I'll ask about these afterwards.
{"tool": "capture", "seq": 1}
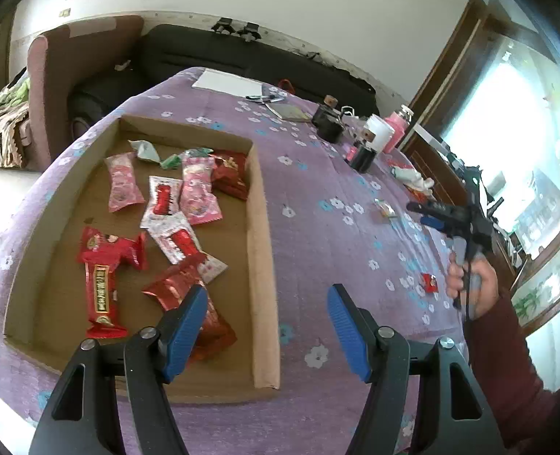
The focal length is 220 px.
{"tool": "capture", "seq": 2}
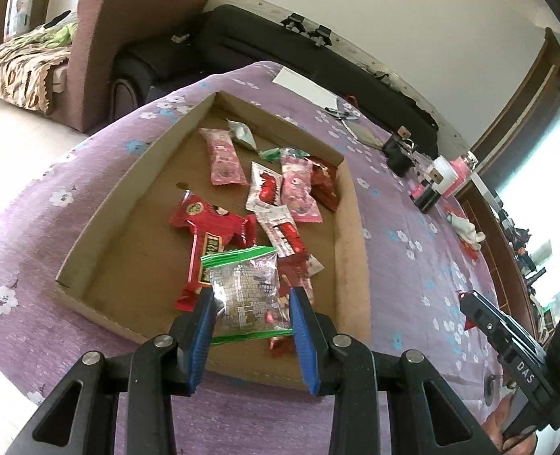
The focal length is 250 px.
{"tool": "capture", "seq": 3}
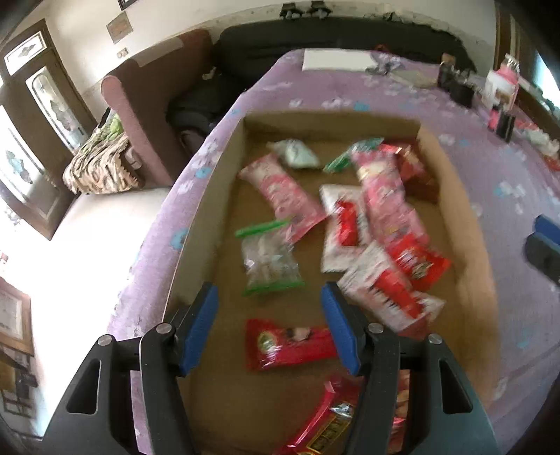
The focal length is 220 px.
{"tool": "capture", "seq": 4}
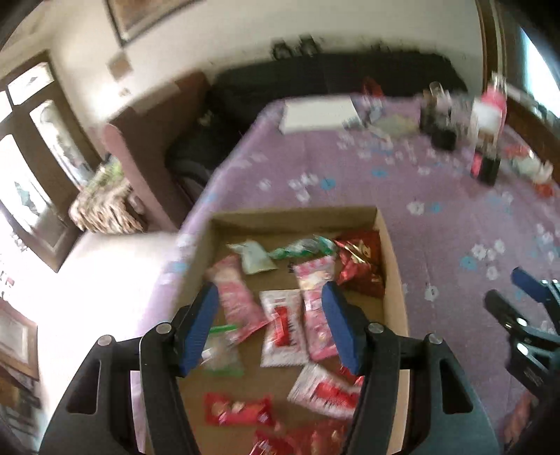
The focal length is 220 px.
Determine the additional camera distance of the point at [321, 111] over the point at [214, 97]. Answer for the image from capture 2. 10.5 inches
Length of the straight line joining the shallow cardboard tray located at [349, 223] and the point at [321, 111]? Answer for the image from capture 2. 15.6 inches
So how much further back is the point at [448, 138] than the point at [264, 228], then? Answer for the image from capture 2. 54.0 inches
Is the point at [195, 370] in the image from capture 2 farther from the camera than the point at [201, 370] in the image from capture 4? no
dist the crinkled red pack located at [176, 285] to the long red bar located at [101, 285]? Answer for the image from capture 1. 2.3 inches
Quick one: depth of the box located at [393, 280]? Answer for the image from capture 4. 6.4 inches
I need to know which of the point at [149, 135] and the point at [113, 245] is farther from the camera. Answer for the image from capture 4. the point at [113, 245]
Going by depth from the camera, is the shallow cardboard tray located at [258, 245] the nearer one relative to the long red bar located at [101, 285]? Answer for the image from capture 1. no
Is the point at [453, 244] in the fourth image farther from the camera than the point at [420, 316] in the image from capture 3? yes
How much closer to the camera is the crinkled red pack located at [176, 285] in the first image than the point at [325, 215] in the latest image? 3.3 inches
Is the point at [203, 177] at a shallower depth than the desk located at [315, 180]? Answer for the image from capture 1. yes
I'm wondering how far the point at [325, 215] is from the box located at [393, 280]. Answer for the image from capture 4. 4.2 inches
